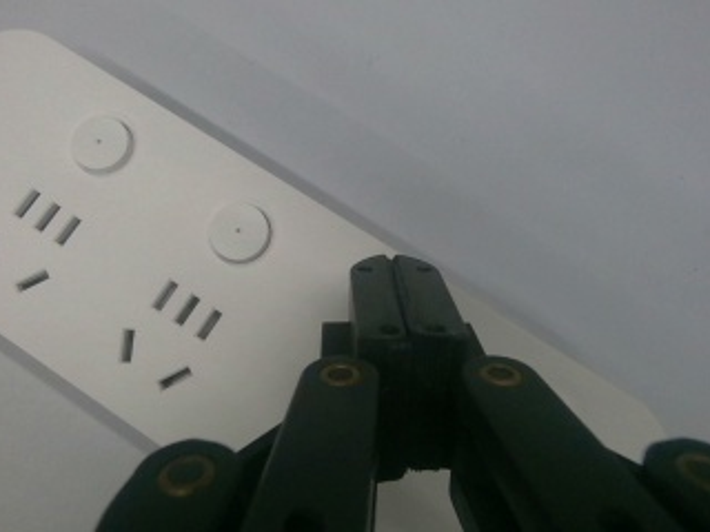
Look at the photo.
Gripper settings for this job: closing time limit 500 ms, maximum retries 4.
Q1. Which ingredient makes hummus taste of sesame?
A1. Tahini

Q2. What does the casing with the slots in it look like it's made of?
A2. White plastic

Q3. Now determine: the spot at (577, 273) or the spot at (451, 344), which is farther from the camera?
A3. the spot at (577, 273)

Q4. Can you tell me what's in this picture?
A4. A dark robotic gripper with its jaws closed is in front of a white power strip that has socket slots and two round buttons, against a plain pale surface.

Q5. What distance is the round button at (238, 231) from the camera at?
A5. 4.5 in

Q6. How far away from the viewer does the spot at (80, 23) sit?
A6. 6.1 in

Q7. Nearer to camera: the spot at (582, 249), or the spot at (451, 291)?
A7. the spot at (451, 291)

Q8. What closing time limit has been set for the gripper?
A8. The closing time limit is 500 ms.

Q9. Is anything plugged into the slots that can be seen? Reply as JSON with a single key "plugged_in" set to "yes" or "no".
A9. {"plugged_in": "no"}

